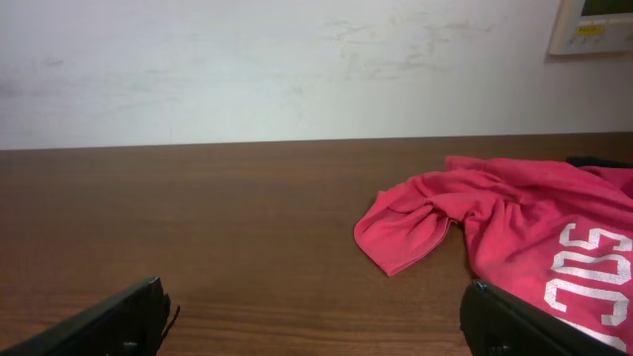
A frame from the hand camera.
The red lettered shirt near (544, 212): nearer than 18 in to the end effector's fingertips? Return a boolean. True
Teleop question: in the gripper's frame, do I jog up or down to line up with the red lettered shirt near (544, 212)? Down
